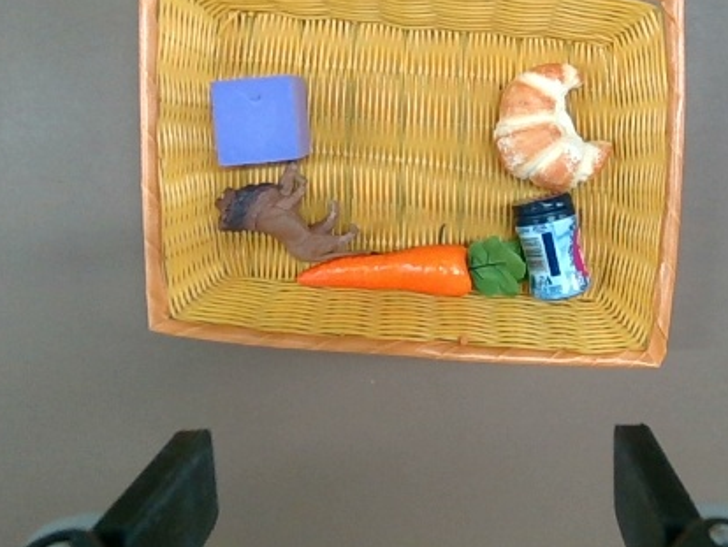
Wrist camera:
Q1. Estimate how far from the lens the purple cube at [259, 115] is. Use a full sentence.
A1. In this image, the depth of the purple cube at [259, 115] is roughly 49.3 centimetres.

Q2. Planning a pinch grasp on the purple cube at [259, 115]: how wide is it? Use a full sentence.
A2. The width across the purple cube at [259, 115] works out to 6.6 centimetres.

